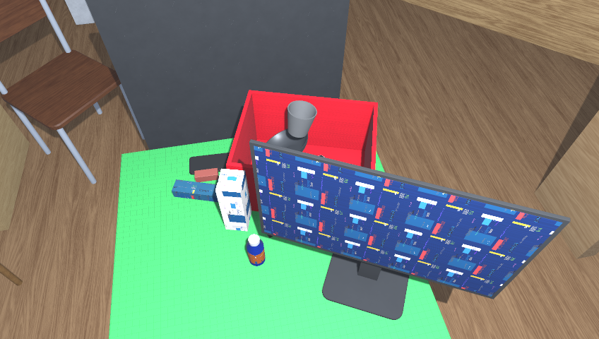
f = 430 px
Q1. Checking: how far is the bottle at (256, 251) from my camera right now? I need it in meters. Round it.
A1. 1.1

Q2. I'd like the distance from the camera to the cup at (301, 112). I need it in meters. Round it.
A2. 1.3

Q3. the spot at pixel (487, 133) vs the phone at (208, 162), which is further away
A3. spot at pixel (487, 133)

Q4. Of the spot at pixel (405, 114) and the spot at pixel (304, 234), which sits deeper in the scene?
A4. spot at pixel (405, 114)

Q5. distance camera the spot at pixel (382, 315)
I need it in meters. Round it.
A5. 1.1

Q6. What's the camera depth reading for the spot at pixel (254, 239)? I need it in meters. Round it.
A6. 1.1

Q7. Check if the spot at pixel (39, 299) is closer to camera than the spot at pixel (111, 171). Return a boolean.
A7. True

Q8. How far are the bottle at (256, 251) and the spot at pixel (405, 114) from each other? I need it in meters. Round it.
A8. 1.8

